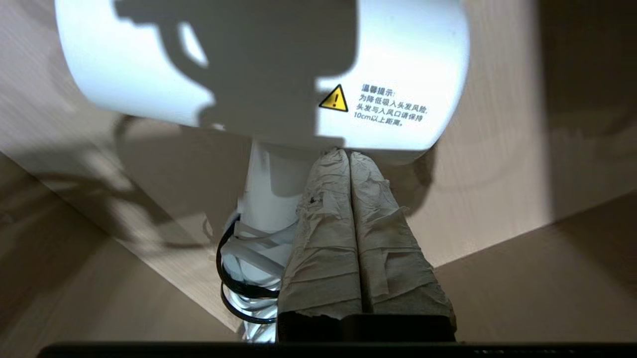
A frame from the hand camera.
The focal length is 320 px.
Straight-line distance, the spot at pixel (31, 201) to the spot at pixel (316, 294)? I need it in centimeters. I get 20.4 centimeters.
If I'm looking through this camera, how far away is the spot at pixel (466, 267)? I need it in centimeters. I'd estimate 26.2 centimeters.
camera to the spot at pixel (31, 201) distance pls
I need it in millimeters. Roughly 188 millimeters from the viewpoint.
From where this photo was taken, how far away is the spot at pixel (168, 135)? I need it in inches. The depth is 7.2 inches.
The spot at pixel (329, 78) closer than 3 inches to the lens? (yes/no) no
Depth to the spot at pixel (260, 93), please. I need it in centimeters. 11.3 centimeters from the camera.
